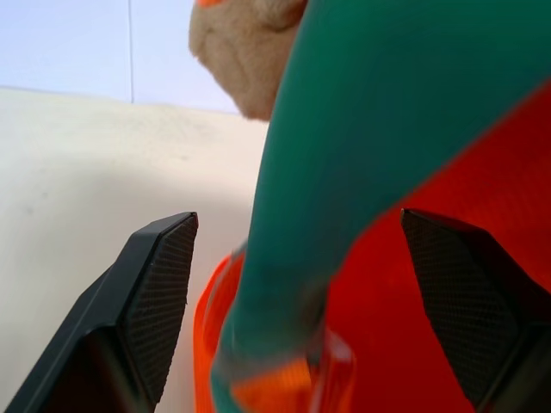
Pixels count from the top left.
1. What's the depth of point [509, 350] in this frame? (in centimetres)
6.1cm.
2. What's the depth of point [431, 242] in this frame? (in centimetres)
8.8cm.
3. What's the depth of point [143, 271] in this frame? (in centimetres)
6.8cm.
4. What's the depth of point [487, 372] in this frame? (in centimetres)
6.6cm.
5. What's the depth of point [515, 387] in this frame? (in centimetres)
6.1cm.
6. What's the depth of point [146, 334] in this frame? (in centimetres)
6.6cm.
